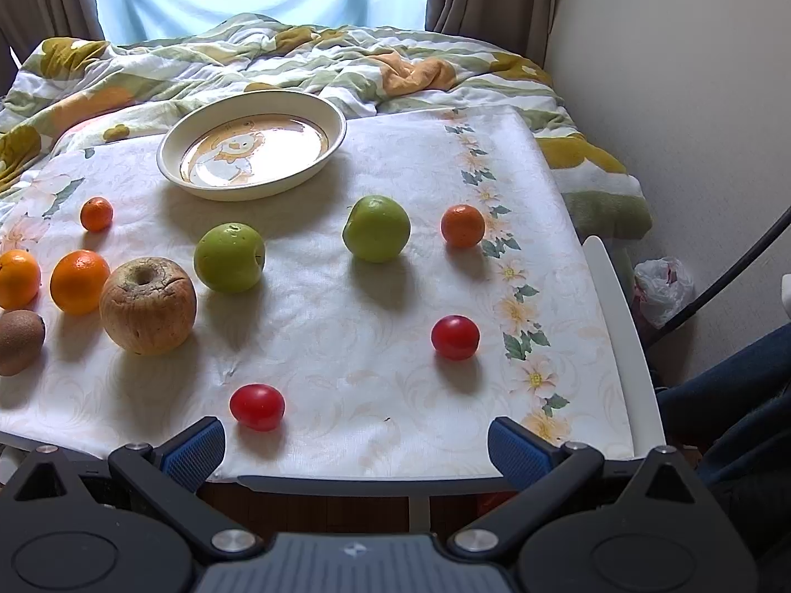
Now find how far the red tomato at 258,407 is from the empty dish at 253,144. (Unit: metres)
0.31

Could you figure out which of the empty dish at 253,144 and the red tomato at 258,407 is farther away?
empty dish

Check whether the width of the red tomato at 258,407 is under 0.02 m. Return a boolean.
false

